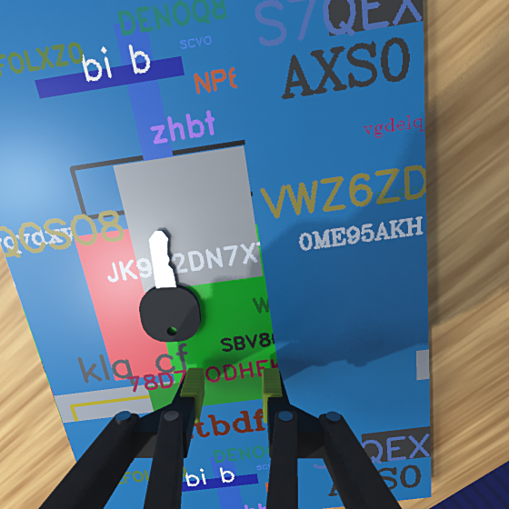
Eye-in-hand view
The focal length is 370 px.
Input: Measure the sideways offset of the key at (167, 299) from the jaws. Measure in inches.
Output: About 1 inch to the left, I think.
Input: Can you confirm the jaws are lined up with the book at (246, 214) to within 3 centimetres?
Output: no
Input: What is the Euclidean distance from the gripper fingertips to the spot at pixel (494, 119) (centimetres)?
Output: My estimate: 14 centimetres.
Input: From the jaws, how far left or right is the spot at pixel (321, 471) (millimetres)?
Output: I'd say 39 millimetres to the right.
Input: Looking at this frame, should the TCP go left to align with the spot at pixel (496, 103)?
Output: no
